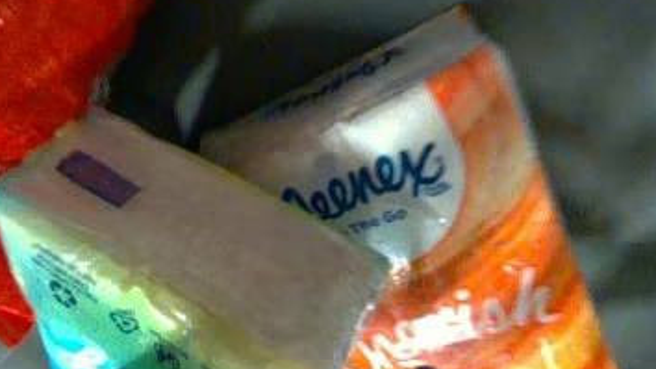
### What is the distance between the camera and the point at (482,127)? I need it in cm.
Looks like 8.6 centimetres.

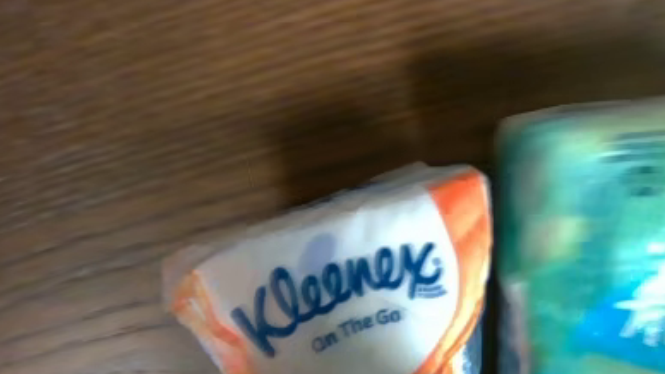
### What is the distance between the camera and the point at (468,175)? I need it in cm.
Looks like 8.5 centimetres.

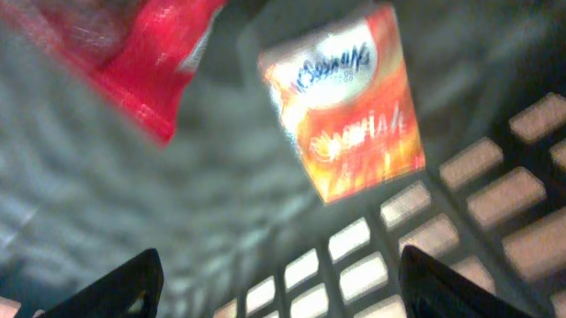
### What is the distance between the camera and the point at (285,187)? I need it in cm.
Looks like 17.2 centimetres.

